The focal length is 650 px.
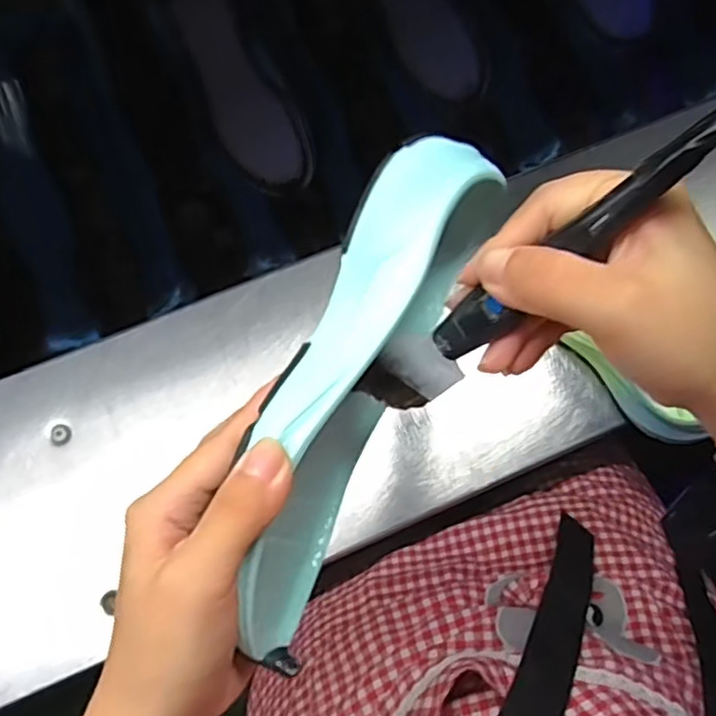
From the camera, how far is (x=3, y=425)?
536 mm

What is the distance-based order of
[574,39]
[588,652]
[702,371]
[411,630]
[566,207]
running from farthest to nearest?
1. [574,39]
2. [411,630]
3. [588,652]
4. [566,207]
5. [702,371]

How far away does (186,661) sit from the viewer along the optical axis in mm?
202

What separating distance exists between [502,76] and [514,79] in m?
0.011

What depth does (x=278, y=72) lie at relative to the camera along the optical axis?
0.638m

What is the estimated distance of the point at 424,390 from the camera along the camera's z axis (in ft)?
0.872

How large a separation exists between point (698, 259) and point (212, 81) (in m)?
0.539

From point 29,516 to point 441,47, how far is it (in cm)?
55.0

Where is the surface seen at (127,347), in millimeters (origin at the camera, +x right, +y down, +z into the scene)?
(-185, -8, 546)

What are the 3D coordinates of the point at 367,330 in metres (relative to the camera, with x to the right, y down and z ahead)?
(0.004, -0.010, 0.255)

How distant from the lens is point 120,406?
53.3cm

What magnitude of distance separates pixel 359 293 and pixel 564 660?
0.844 ft

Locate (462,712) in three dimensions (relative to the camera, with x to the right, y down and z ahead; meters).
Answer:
(0.059, 0.201, 0.354)

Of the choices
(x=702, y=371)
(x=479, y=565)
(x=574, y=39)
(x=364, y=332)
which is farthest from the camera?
(x=574, y=39)

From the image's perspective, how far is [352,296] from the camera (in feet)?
0.854

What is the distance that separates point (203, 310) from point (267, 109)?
0.695ft

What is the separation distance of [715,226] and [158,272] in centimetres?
51.2

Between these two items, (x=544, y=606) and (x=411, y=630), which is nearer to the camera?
(x=544, y=606)

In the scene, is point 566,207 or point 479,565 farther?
point 479,565

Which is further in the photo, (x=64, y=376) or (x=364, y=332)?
(x=64, y=376)

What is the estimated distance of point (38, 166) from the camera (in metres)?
0.666

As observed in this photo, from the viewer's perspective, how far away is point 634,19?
663mm

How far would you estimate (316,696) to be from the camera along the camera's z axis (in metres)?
0.437
